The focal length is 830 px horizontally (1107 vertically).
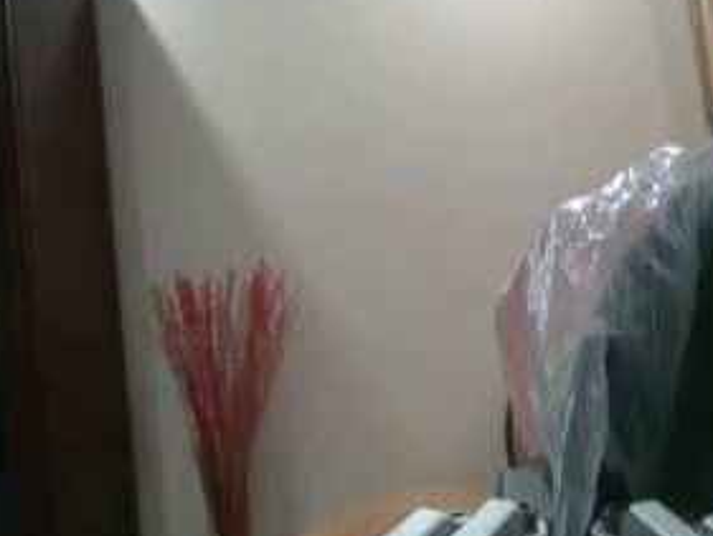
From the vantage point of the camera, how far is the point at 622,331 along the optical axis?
207 millimetres

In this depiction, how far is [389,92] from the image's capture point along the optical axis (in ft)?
7.988

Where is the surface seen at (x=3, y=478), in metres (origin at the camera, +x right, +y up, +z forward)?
(-0.833, -0.379, 2.212)

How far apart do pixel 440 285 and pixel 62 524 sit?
1.056 metres

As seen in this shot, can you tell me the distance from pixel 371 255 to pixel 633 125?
0.804m

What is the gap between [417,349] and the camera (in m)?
2.371

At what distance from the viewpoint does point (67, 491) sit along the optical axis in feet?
7.436

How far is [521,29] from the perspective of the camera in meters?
2.336

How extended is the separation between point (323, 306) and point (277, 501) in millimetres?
436

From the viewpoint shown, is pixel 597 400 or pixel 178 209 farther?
pixel 178 209

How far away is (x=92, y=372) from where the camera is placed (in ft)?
7.984

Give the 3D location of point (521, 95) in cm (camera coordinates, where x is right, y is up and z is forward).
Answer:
(47.9, 37.7, 232.6)

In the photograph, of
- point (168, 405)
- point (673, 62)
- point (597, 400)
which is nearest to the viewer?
point (597, 400)

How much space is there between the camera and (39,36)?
2374 millimetres

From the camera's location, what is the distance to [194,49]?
102.83 inches

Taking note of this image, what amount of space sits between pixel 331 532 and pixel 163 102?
46.30 inches

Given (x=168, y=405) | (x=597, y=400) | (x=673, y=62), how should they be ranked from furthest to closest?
(x=168, y=405) → (x=673, y=62) → (x=597, y=400)

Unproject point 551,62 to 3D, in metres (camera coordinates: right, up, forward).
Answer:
(0.566, 0.448, 2.306)

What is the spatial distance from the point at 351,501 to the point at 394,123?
0.822 meters

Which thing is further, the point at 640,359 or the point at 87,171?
the point at 87,171

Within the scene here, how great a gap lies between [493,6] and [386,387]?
2.903 feet

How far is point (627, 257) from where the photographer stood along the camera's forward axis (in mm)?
213

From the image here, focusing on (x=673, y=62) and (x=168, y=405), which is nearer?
(x=673, y=62)
